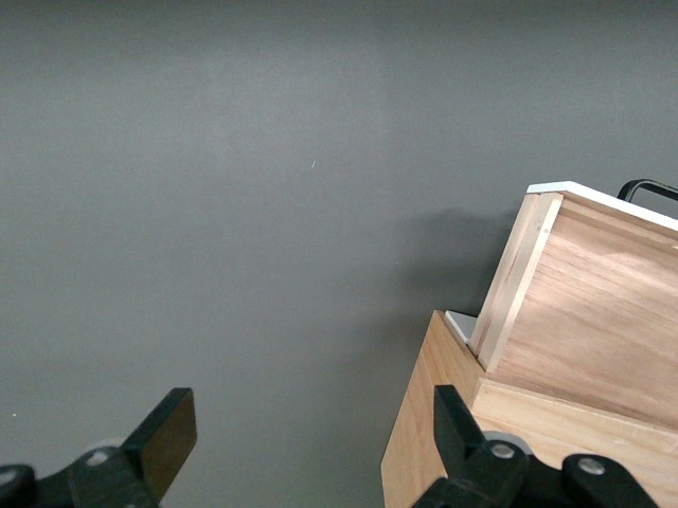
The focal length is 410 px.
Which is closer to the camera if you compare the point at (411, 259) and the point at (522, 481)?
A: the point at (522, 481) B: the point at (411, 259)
A: the point at (522, 481)
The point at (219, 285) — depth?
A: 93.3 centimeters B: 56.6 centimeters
B: 56.6 centimeters
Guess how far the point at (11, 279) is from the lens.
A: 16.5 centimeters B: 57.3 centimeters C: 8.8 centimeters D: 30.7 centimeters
B: 57.3 centimeters
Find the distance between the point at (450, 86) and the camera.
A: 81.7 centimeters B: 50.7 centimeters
B: 50.7 centimeters
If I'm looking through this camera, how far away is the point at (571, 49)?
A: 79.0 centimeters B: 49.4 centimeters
B: 49.4 centimeters
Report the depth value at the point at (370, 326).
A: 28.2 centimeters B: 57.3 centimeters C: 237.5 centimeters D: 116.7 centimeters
B: 57.3 centimeters
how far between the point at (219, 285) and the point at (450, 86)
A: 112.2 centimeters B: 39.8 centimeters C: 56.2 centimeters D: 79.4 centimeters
B: 39.8 centimeters
